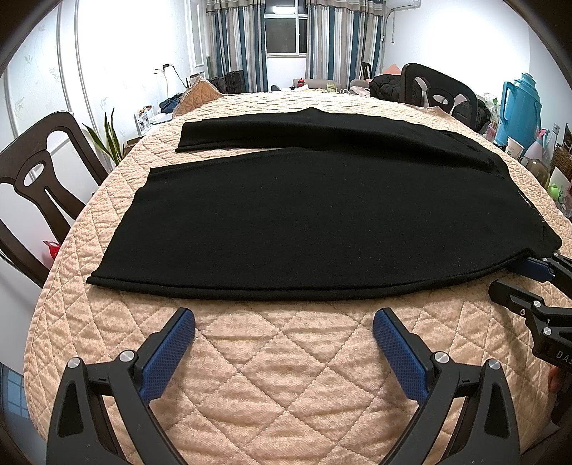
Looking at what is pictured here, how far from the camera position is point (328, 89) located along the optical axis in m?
1.453

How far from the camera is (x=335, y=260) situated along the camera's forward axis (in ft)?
0.437

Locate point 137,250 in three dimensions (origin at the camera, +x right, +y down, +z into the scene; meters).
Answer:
(-0.111, 0.003, 0.142)

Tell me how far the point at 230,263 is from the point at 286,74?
4.347 meters

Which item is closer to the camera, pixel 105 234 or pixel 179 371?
pixel 179 371

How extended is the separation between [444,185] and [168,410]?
1.011 feet

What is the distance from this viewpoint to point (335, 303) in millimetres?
118

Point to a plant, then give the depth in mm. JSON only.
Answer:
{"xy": [110, 139], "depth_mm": 1051}

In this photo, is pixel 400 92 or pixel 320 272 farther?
pixel 400 92

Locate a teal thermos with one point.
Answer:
[518,107]

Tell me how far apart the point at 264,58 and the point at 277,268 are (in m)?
4.330

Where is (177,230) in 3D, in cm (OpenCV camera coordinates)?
(-8.0, -1.1, 15.4)

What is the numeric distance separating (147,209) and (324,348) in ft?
0.603

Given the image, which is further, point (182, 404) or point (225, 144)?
point (225, 144)

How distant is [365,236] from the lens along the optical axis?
0.476 ft

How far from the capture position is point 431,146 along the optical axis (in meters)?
0.227

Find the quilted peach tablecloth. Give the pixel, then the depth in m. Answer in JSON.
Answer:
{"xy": [286, 376], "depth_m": 0.093}

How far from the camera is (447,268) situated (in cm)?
12.4

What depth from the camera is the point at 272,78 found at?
3178 millimetres

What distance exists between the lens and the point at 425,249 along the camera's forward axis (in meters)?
0.136
